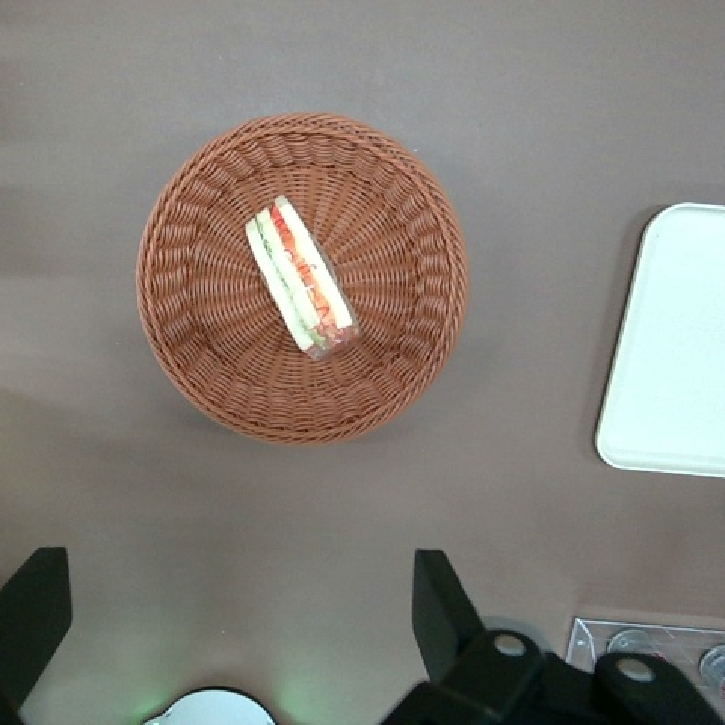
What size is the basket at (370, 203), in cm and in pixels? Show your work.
Physical span ≈ 29.0 cm
Edge pixels: (302, 114), (302, 443)
Span in the image = 443 - 114 = 329 px
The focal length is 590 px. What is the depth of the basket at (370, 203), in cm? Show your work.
Distance from the camera = focal length · physical span / span in the image = 590 · 29.0 / 329 = 52.0 cm
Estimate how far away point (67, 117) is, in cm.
54.1
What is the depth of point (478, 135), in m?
0.532
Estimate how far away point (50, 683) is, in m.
0.713
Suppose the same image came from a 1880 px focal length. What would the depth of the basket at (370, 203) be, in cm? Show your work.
Distance from the camera = focal length · physical span / span in the image = 1880 · 29.0 / 329 = 165.7 cm
